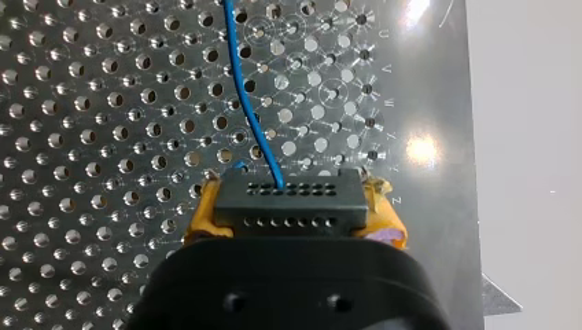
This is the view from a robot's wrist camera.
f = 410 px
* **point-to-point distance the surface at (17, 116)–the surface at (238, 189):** 203mm
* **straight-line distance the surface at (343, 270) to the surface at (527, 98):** 237mm
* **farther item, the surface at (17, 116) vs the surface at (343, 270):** the surface at (17, 116)
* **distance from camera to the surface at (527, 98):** 260mm
